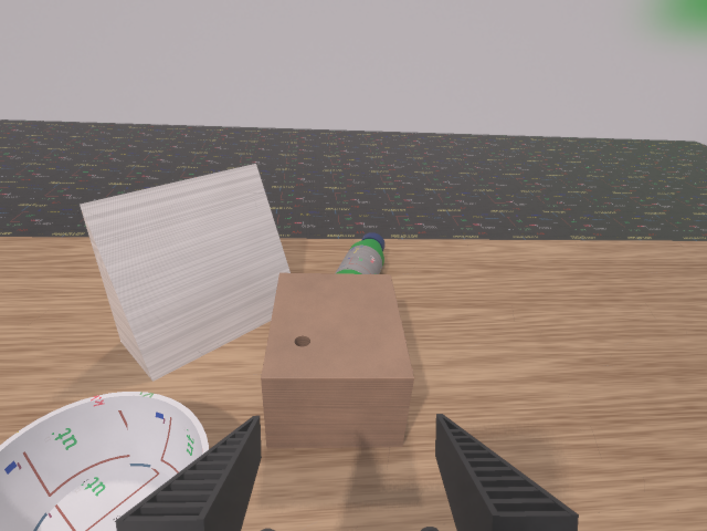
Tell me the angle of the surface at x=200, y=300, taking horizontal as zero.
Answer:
~64 degrees
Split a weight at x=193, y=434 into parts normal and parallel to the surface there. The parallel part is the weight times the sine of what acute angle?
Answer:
~78 degrees
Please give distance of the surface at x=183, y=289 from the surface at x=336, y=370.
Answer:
~6.7 inches
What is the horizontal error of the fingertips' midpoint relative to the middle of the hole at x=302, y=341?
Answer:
~5.2 inches
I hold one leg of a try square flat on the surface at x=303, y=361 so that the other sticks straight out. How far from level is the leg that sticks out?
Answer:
~90 degrees
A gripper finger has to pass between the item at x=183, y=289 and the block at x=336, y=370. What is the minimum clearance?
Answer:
~1.0 inches
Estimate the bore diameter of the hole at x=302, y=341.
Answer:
~0.4 inches
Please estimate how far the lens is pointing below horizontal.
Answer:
~31 degrees
